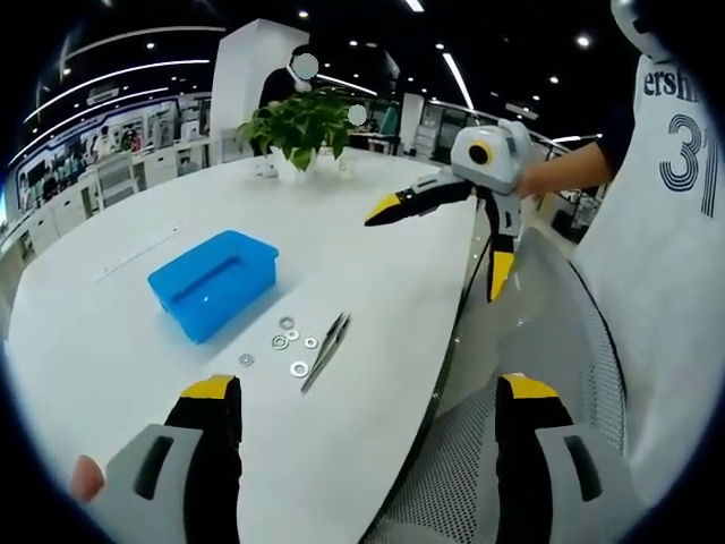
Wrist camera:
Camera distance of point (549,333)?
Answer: 19.5 centimetres
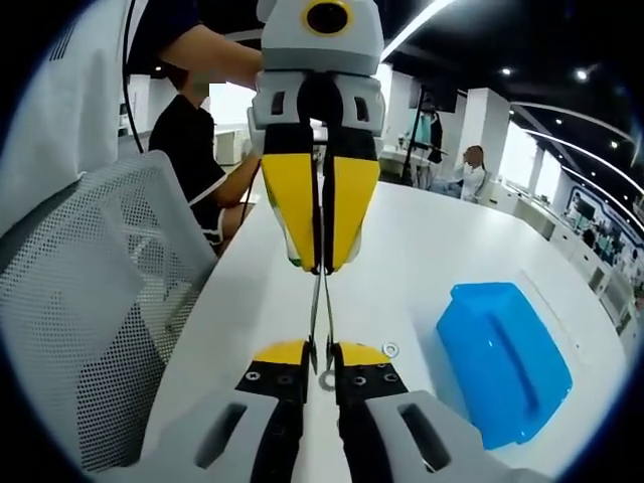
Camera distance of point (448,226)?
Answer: 43.6 centimetres
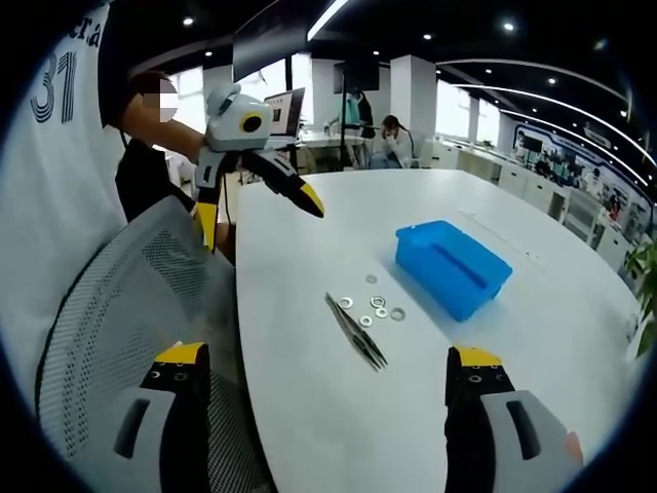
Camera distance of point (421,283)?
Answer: 29.9 centimetres
